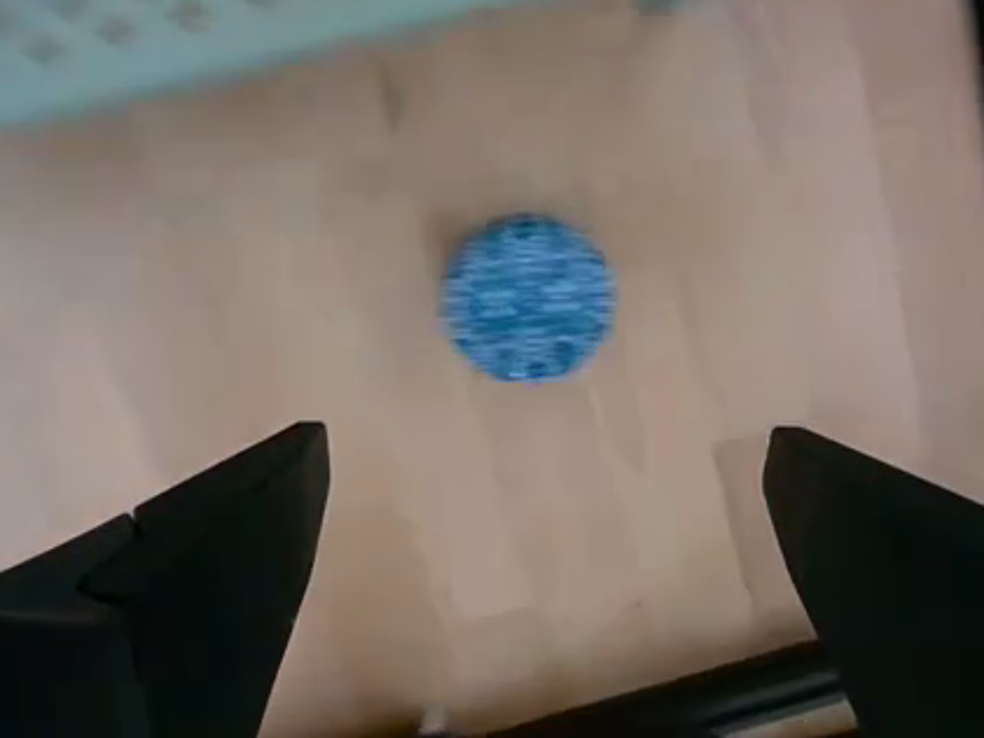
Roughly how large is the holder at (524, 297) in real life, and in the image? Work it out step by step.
Physical size: about 6.3 cm
Opposite edges: (442, 298), (615, 298)
Size in pixels = 615 - 442 = 173 px
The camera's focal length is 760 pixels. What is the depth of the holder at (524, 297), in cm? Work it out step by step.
Depth = focal length * physical size / size in pixels = 760 * 6.3 / 173 = 27.7 cm
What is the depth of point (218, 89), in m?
0.29
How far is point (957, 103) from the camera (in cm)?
31.3
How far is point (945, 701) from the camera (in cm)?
7.2
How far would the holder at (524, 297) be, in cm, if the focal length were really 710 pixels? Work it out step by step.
Depth = focal length * physical size / size in pixels = 710 * 6.3 / 173 = 25.9 cm
